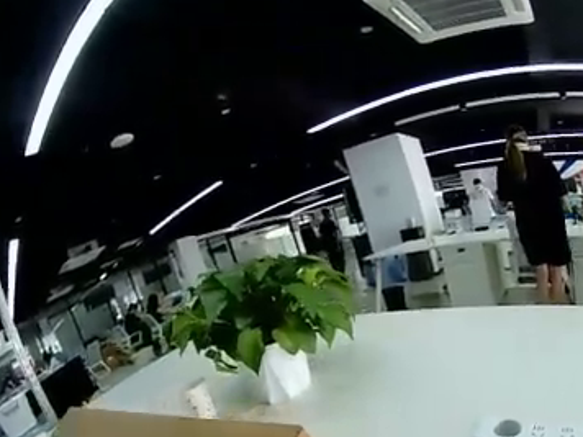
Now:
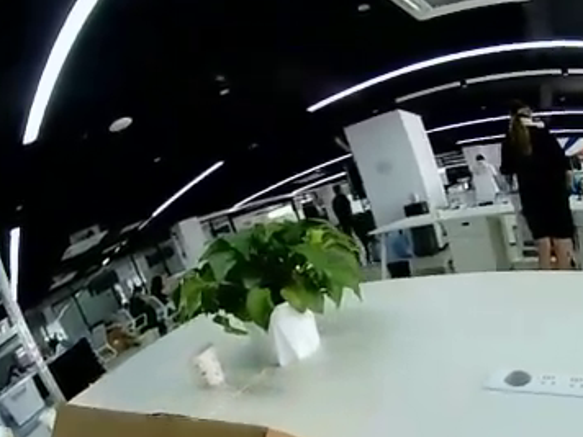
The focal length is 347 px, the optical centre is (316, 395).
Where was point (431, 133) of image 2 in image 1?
[429, 156]
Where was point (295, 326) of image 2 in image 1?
[286, 365]
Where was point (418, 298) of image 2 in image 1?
[410, 335]
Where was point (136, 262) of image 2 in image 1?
[133, 278]
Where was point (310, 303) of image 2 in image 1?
[301, 344]
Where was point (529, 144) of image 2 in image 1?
[524, 169]
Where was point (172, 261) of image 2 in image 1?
[169, 279]
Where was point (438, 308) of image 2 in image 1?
[430, 346]
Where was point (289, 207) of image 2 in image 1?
[286, 227]
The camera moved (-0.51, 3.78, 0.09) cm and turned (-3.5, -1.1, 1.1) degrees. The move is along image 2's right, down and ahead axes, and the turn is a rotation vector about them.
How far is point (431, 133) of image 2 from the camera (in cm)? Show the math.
In image 1: (429, 156)
Lens distortion: too large to triangulate
Estimated depth ≈ 482.0 cm
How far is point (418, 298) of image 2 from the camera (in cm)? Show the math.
In image 1: (410, 335)
Lens distortion: too large to triangulate
Estimated depth ≈ 84.2 cm
